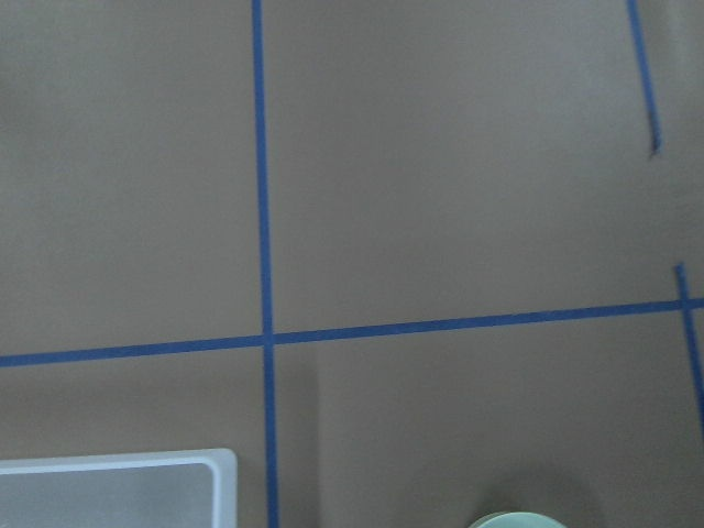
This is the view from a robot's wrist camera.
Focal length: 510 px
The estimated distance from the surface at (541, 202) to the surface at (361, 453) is 291 millimetres.
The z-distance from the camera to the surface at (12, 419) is 452 millimetres.
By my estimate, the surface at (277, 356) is 467 millimetres from the camera.
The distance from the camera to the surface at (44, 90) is 511 millimetres.
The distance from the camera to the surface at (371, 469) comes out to 450 millimetres.
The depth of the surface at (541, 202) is 497 millimetres.
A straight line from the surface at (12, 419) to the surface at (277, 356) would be 240 millimetres long.
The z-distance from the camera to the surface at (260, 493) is 445 millimetres.
